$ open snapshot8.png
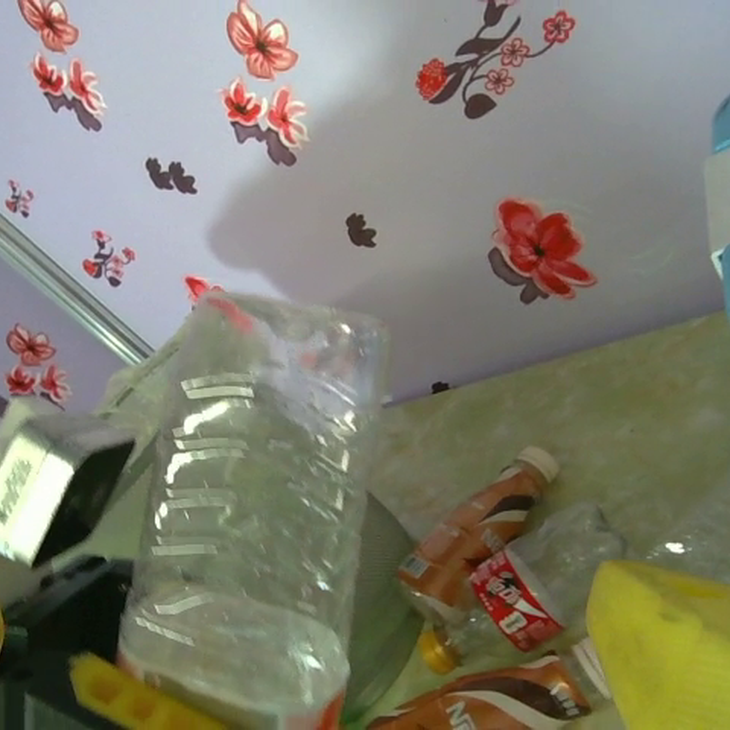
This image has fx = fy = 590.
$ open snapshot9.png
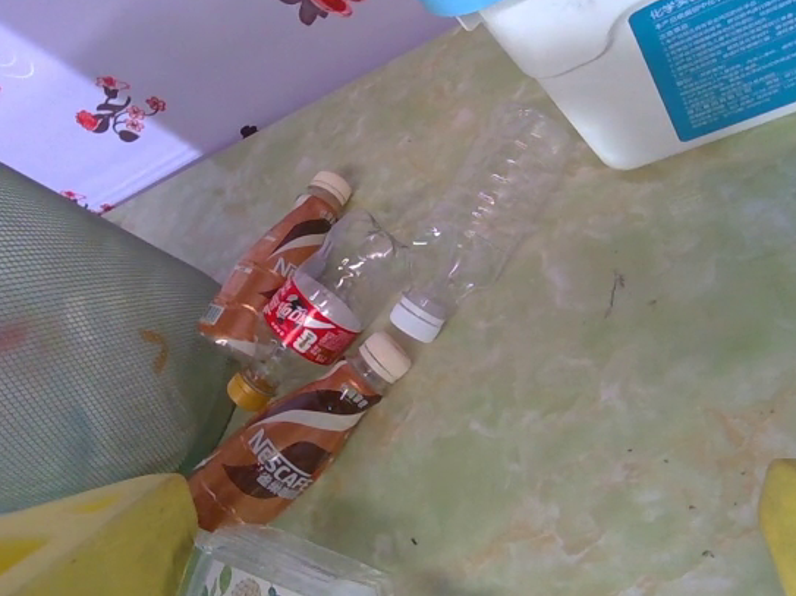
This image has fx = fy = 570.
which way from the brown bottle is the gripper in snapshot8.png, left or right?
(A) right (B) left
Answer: (B)
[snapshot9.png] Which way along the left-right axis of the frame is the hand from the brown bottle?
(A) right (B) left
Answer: (A)
